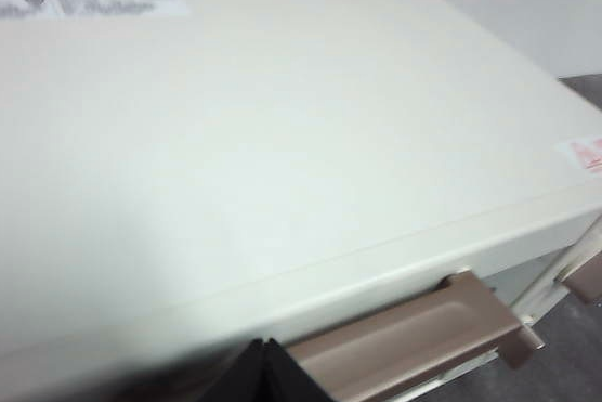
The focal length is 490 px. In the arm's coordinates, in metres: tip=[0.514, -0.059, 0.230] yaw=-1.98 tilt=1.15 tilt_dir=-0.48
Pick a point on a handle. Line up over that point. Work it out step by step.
Handle: pixel (396, 341)
Where the gripper would land: (267, 377)
Gap right in the image ~ 0.042 m
Gap up in the image ~ 0.023 m
Image right, in the arm's axes = (cos(yaw), sin(yaw)) = (cos(-1.98), sin(-1.98)) = (-0.398, -0.917)
Image up, in the arm's axes = (-sin(yaw), cos(yaw)) = (0.917, -0.398)
Move = gap right * image right + gap up * image up = 0.042 * (-0.398, -0.917) + 0.023 * (0.917, -0.398) = (0.004, -0.048) m
Target = tip + move = (0.514, -0.059) + (0.004, -0.048) = (0.518, -0.107) m
Length of the move = sqrt(0.004**2 + (-0.048)**2) = 0.048 m
Lined up already (within 0.02 m)? 0.048 >= 0.02, so no
